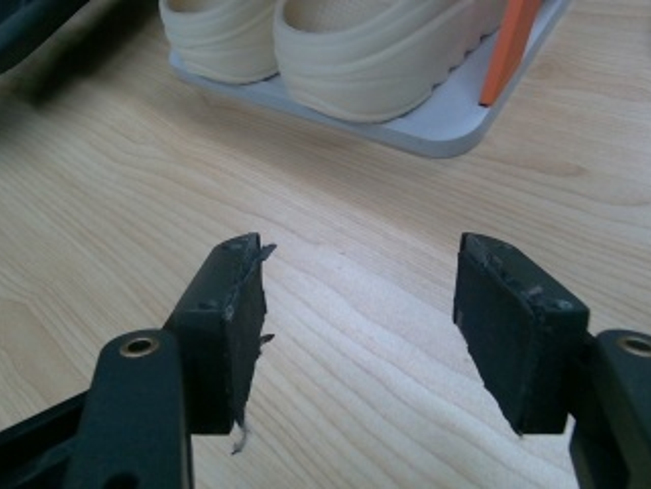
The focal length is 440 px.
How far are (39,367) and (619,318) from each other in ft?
0.868

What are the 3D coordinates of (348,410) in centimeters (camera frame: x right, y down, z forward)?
(0.9, 6.5, 17.4)

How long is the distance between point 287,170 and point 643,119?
0.180m

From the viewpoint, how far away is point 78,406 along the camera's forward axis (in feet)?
0.218

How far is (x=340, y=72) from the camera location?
0.209m

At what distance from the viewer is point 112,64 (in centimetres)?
36.7

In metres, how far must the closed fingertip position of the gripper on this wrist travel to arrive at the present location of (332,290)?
0.093

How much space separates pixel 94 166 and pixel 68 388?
0.154 m

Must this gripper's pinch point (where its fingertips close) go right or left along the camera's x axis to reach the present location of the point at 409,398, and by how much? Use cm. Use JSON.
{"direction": "right", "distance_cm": 2.4}

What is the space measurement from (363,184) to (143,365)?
181 millimetres

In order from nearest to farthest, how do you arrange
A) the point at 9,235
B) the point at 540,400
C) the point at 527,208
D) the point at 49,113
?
1. the point at 540,400
2. the point at 527,208
3. the point at 9,235
4. the point at 49,113

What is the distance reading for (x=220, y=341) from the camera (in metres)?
0.071

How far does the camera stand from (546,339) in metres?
0.071

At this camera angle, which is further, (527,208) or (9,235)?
(9,235)

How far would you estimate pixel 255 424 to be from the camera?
18.0cm

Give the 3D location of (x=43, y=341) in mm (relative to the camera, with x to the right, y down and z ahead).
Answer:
(-148, 51, 230)

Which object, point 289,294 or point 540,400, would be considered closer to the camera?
point 540,400

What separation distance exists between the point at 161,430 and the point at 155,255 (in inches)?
8.02

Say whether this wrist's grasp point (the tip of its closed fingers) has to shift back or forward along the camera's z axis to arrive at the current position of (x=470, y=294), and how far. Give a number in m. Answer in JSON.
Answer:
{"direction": "back", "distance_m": 0.018}

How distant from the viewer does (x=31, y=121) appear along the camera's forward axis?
0.351m

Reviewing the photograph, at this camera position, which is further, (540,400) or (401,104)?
(401,104)

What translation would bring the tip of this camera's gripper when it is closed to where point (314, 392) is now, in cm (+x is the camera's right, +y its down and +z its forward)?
(-1.3, 5.4, 6.9)

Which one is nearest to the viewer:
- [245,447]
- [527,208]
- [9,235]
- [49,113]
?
[245,447]

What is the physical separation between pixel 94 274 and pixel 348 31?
18.6cm

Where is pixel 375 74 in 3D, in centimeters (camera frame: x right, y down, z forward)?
(2.4, -8.1, 21.0)

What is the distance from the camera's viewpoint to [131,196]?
10.77 inches

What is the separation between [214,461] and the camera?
176mm
